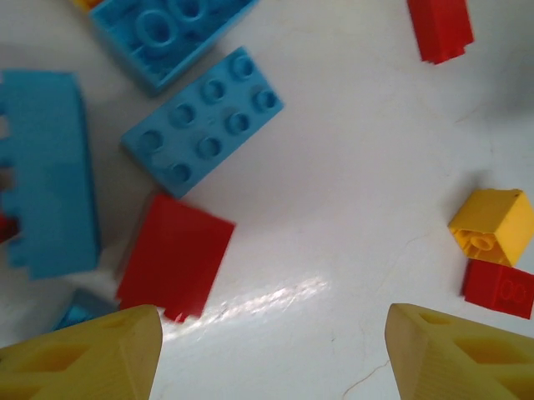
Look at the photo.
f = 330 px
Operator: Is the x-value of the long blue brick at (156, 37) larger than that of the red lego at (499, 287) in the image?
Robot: no
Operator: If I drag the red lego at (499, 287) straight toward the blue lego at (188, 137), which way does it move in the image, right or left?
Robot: left
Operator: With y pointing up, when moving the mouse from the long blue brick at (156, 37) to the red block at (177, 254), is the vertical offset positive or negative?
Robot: negative
